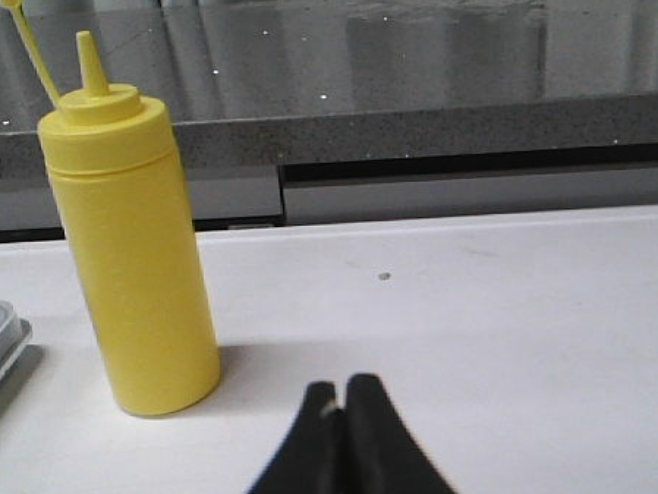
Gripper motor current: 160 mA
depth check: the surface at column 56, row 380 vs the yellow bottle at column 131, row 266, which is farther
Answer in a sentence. In terms of distance to the camera, between the surface at column 56, row 380 and the yellow bottle at column 131, row 266 the larger belongs to the surface at column 56, row 380.
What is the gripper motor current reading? 160 mA.
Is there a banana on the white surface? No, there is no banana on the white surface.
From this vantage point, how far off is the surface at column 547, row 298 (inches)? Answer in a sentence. The depth of the surface at column 547, row 298 is 18.6 in.
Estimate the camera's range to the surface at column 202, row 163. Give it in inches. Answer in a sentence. The camera is separated from the surface at column 202, row 163 by 22.8 in.
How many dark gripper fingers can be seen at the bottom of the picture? Two.
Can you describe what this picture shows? A yellow squeeze bottle stands on a white surface in front of a dark speckled counter, with the blurry dark tips of a gripper at the bottom.
